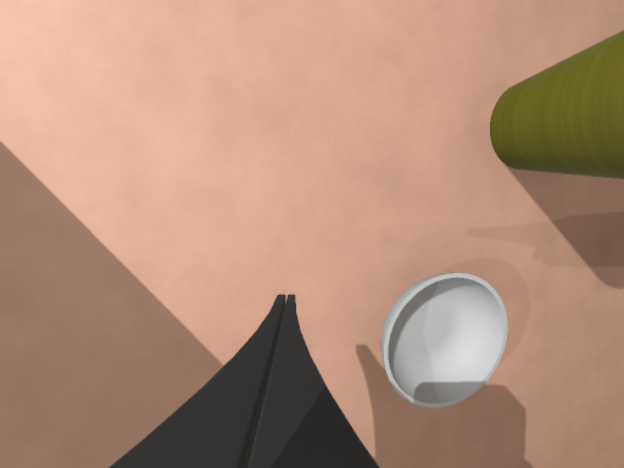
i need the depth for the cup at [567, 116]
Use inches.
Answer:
6.8 in
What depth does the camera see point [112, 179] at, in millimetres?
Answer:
177 mm
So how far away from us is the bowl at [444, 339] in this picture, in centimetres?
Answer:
24.3 cm
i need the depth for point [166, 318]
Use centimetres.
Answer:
19.5 cm
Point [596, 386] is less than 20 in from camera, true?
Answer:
yes
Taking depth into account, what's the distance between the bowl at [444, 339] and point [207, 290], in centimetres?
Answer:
17.3 cm
